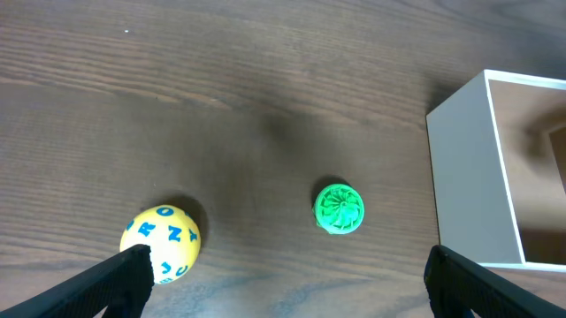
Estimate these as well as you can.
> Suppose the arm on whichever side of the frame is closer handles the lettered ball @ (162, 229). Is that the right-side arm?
No.
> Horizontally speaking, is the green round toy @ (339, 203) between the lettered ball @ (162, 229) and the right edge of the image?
Yes.
